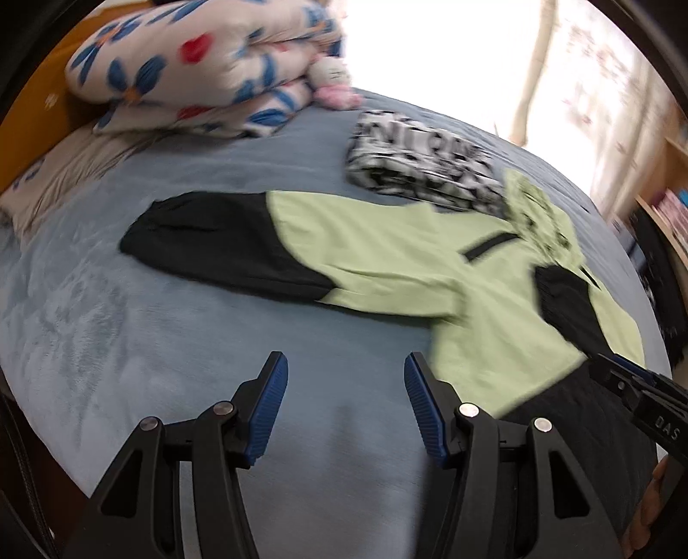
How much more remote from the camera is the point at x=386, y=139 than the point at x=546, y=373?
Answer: 24 centimetres
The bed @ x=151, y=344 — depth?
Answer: 19 centimetres
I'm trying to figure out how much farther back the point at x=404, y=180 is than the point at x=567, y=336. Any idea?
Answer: 14 centimetres
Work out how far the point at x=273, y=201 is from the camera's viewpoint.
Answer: 33 centimetres
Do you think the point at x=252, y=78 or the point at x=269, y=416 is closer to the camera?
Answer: the point at x=269, y=416
